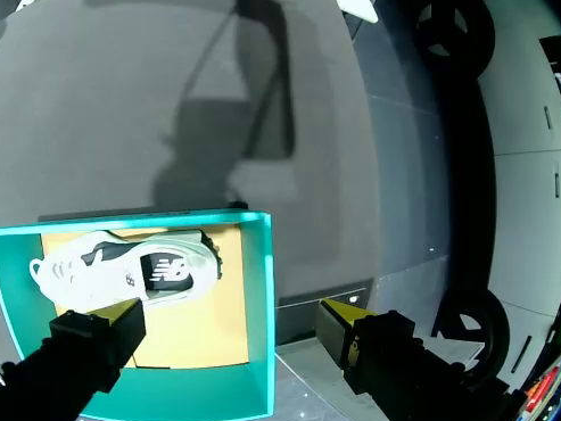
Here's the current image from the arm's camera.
### Identify the one closer to the camera: point (106, 148) or point (336, 223).
Point (106, 148)

### depth from camera for point (231, 151)
[mm]
Around 368 millimetres

### Tell me how far into the scene point (99, 134) sits, measured from the camera. [mm]
Around 295 millimetres

### i need the depth for point (384, 224)
[mm]
Around 1432 millimetres

### Of point (438, 250) and point (266, 98), which is a longer way from the camera?
Point (438, 250)

